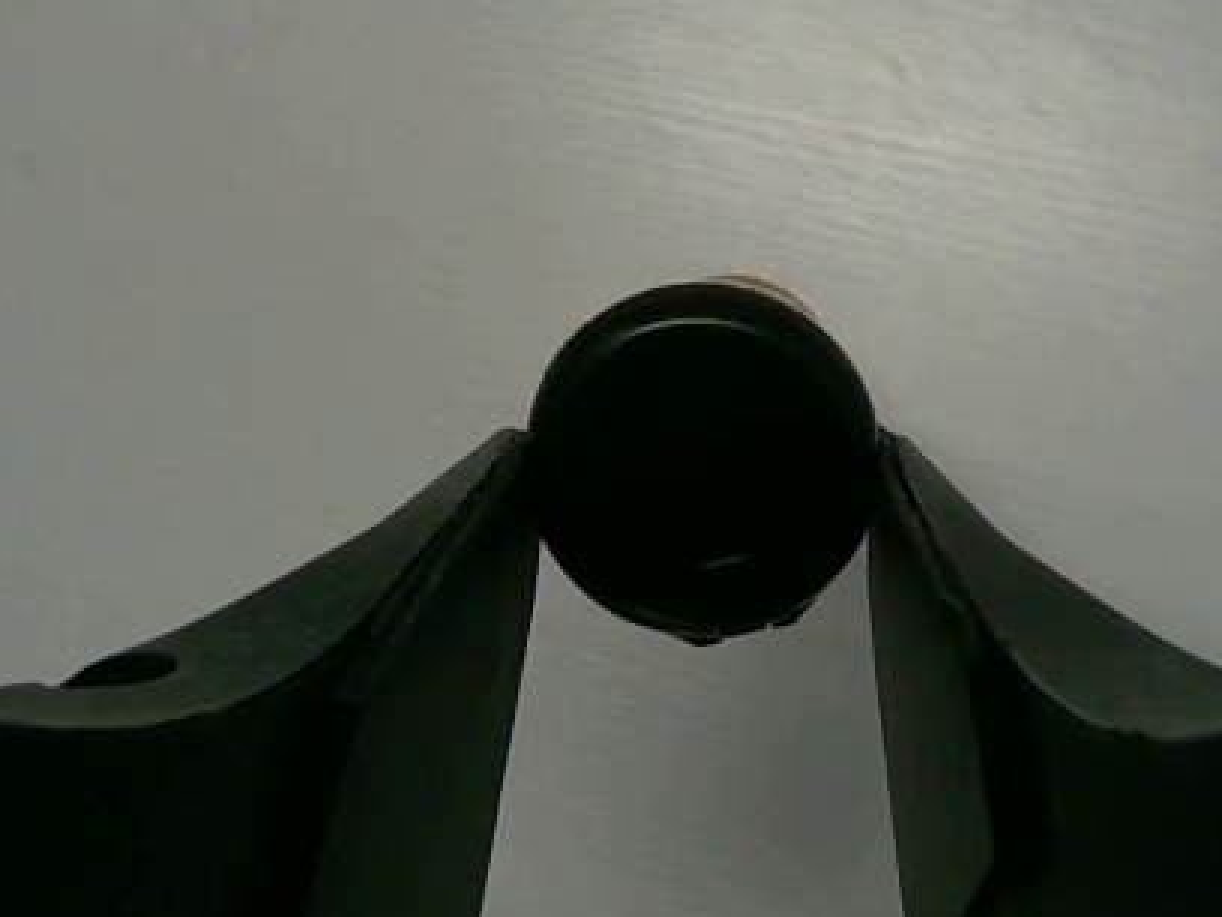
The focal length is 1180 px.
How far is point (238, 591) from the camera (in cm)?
30.8
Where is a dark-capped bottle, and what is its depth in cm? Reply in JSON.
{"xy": [702, 457], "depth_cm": 13.5}
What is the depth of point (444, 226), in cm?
30.0
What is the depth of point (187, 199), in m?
0.31
